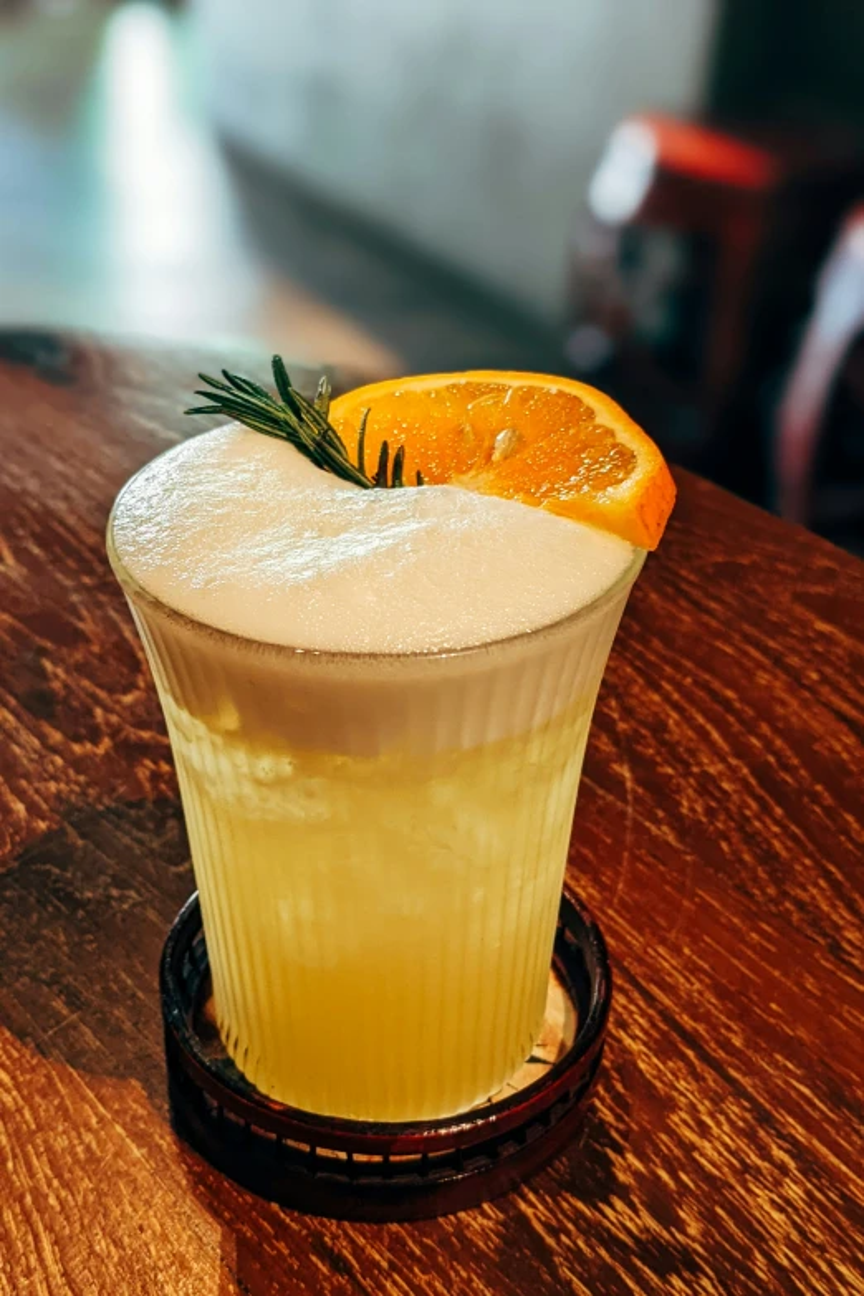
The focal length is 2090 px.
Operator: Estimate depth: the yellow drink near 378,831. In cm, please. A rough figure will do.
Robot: 35 cm
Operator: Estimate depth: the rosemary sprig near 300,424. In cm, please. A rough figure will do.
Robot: 38 cm
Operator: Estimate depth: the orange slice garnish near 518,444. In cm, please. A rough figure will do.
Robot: 38 cm
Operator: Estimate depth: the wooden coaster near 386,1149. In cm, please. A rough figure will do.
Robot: 37 cm
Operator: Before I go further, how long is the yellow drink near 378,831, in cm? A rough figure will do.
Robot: 11 cm
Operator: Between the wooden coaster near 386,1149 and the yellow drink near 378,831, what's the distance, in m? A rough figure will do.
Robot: 0.06 m
